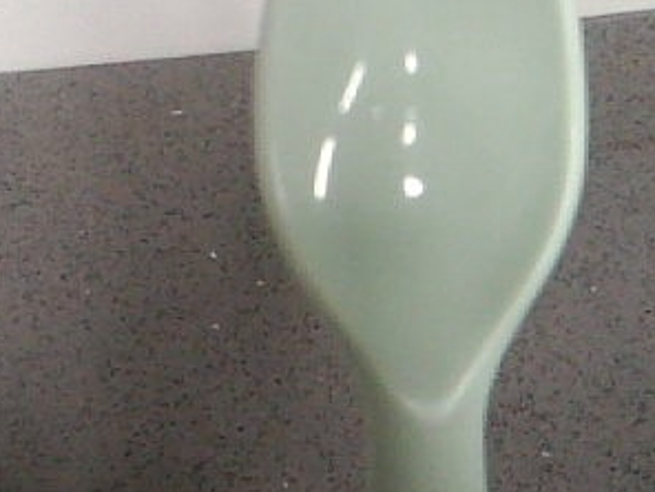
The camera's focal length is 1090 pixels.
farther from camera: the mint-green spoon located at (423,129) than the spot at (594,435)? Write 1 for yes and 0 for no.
0

